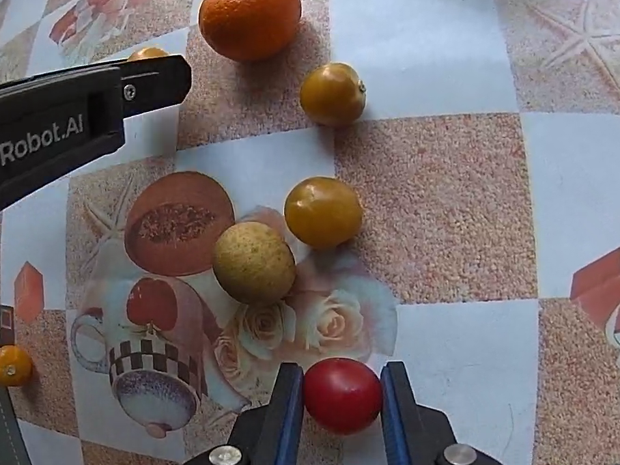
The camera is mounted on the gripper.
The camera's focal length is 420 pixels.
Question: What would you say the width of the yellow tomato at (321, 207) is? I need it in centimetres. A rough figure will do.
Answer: about 2 centimetres

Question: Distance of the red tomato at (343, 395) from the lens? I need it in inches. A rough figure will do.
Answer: about 4 inches

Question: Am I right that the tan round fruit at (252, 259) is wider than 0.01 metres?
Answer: yes

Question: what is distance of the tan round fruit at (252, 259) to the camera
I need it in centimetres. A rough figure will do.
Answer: about 12 centimetres

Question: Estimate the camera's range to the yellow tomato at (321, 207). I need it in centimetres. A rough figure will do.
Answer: about 12 centimetres

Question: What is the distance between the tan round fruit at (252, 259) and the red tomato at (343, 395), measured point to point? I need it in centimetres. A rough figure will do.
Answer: about 5 centimetres

